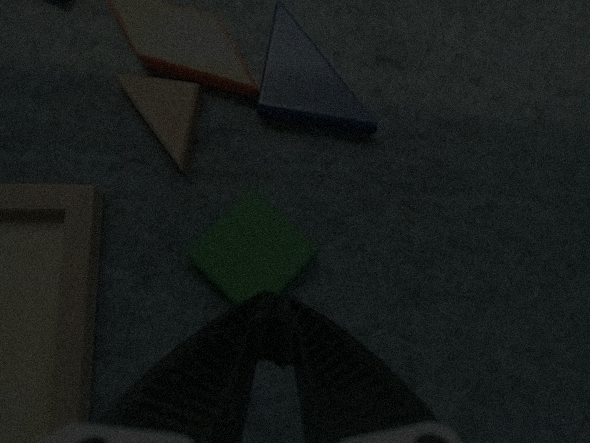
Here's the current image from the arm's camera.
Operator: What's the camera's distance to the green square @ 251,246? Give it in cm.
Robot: 15.7 cm
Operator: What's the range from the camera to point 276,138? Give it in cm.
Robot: 17.5 cm
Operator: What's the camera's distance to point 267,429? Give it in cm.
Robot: 15.6 cm
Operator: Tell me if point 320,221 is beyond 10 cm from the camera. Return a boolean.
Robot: true
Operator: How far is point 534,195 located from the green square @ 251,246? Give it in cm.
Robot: 11.7 cm
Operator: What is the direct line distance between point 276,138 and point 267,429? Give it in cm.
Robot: 11.1 cm
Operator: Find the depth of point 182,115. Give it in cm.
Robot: 16.6 cm
